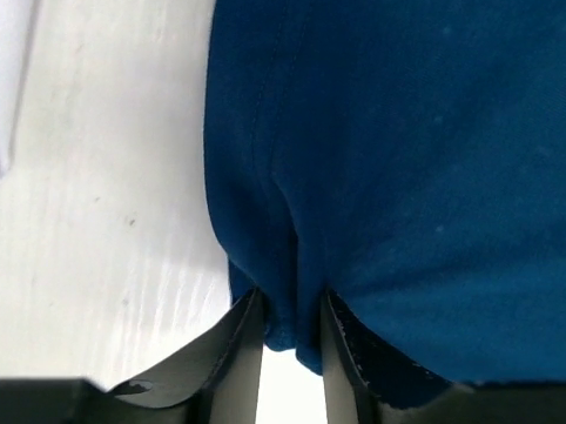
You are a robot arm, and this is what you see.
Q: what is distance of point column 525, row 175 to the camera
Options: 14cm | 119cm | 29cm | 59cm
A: 14cm
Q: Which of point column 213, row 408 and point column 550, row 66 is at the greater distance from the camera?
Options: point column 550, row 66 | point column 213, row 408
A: point column 550, row 66
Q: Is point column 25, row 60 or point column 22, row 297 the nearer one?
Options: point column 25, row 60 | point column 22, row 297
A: point column 25, row 60
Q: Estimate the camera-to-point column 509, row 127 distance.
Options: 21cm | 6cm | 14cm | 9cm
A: 14cm
